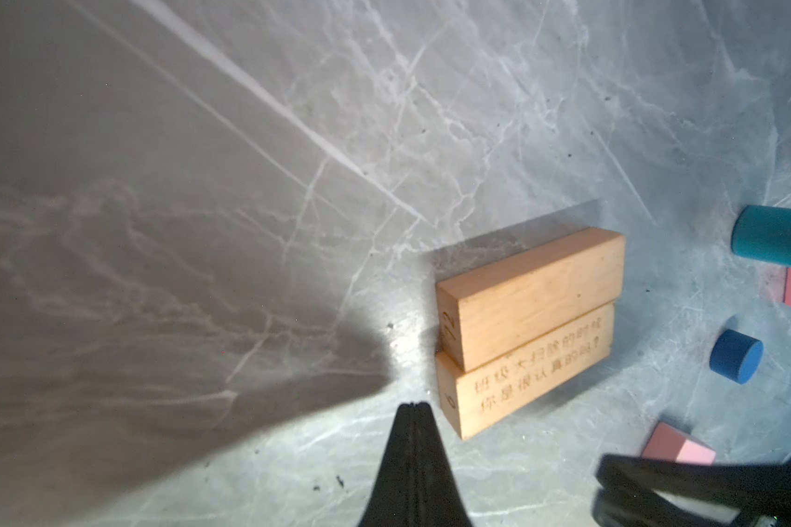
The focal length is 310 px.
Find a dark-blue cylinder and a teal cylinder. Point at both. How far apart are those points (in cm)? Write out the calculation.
Dark-blue cylinder: at (735, 355), depth ≈ 20.3 cm
Teal cylinder: at (776, 237), depth ≈ 17.1 cm
Offset in the image plane ≈ 7.2 cm
Depth offset = 20.3 − 17.1 = 3.2 cm
Distance = √(offset in the image plane² + depth offset²) = √(7.2² + 3.2²) = 7.9 cm
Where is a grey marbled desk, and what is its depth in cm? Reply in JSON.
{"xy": [222, 162], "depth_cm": 7.2}
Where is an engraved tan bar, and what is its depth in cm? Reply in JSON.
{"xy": [535, 379], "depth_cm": 11.5}
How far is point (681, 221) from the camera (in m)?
0.160
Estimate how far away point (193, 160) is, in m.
0.070
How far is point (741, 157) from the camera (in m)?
0.171
